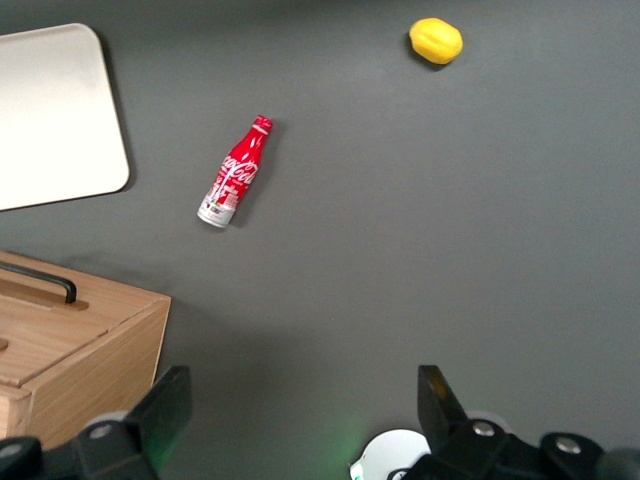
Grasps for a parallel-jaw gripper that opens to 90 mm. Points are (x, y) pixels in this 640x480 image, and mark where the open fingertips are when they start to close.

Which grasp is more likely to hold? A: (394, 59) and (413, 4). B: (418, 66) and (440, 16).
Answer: B

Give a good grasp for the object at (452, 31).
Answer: [[423, 70], [444, 16]]

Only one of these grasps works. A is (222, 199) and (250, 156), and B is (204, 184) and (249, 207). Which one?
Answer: B

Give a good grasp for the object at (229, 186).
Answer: [[221, 160], [258, 181]]

